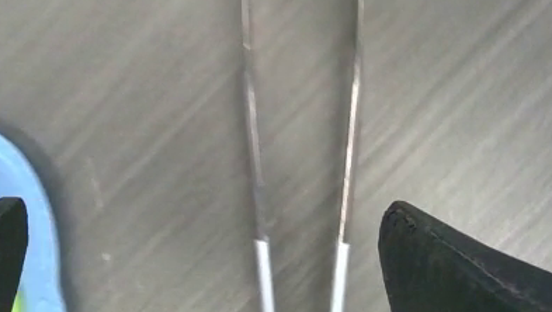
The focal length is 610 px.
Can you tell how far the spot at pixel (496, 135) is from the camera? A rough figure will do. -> 12 in
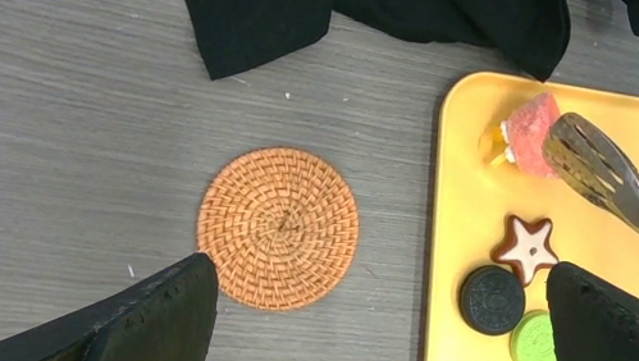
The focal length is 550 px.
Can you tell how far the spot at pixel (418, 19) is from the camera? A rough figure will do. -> 14 in
